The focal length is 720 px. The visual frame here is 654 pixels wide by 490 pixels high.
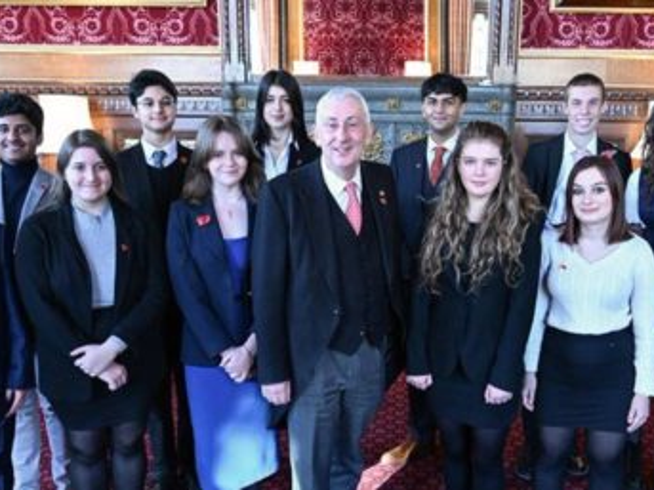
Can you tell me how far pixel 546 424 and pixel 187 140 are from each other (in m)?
3.72

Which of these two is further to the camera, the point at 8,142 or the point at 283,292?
the point at 8,142

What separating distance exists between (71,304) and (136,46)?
3289mm

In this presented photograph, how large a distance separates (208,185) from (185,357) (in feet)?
1.84

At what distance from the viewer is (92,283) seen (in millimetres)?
2227

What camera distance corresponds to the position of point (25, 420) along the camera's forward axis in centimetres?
256

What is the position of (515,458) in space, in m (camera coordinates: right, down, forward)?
(0.81, 0.91, 3.02)

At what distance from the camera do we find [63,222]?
2.17 meters

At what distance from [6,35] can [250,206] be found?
3.61 m

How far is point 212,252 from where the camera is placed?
2.23 meters

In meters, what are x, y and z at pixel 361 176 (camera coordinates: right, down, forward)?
(0.10, -0.20, 2.12)

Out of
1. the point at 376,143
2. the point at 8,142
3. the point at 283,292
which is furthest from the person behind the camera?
the point at 376,143

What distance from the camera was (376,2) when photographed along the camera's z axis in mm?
5335

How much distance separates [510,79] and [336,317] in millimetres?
3244

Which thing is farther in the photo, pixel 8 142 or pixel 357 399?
pixel 8 142

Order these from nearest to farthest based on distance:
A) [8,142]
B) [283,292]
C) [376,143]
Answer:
[283,292], [8,142], [376,143]

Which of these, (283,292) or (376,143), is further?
(376,143)

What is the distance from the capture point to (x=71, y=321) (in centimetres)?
221

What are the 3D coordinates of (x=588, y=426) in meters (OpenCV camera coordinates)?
(0.77, 0.54, 2.08)

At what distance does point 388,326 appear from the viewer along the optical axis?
219 cm

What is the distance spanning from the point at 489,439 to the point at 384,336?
17.7 inches

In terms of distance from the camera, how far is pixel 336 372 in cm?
216

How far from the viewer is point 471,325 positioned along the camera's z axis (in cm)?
206
